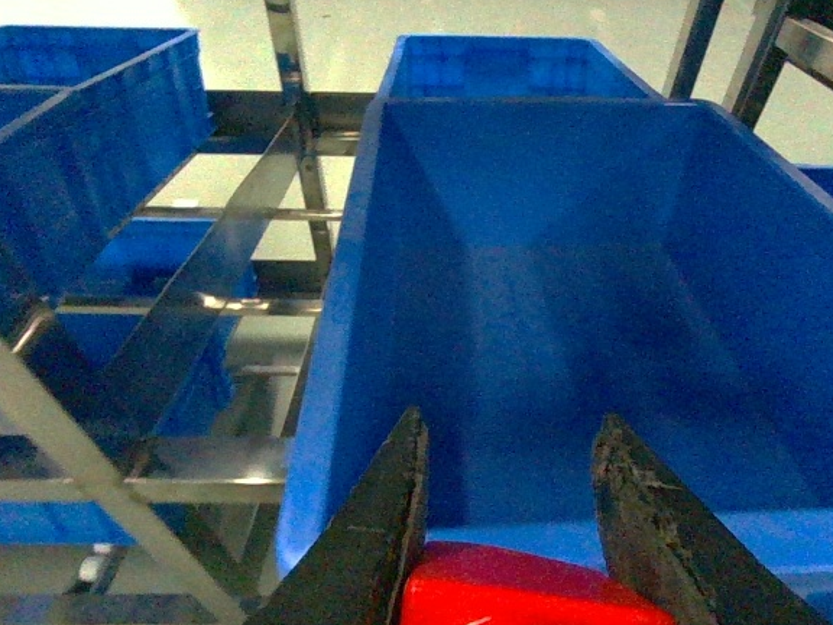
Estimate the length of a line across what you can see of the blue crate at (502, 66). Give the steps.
True span ≈ 32.8 cm
Opposite edges: (389, 66), (624, 66)
Span in pixels = 624 - 389 = 235 px
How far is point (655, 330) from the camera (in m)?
0.558
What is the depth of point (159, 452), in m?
0.446
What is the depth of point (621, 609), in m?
0.073
